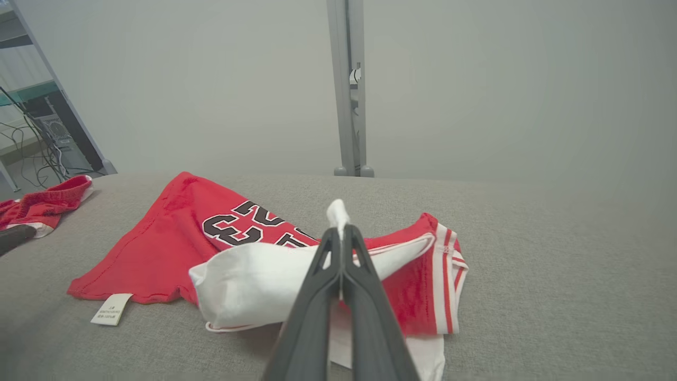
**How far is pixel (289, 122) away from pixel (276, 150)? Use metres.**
0.099

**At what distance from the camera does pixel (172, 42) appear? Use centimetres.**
66.0

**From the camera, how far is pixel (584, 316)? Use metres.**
0.205

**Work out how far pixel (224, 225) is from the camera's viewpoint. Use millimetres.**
291

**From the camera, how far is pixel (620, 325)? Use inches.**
7.7

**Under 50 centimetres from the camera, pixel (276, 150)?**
No.

